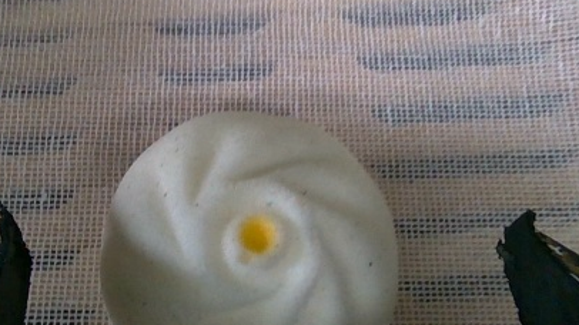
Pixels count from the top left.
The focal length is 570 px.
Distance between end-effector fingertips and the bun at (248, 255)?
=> About 1.4cm.
